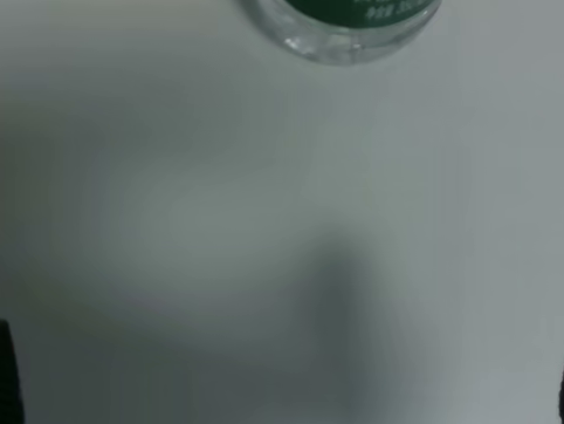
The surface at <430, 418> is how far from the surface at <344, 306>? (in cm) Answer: 3.5 centimetres
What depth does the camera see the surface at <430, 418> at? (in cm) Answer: 17.7 centimetres
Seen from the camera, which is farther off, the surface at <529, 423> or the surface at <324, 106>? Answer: the surface at <324, 106>
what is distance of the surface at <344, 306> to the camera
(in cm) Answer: 18.7 centimetres
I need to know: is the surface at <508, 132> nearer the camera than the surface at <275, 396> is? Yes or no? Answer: no
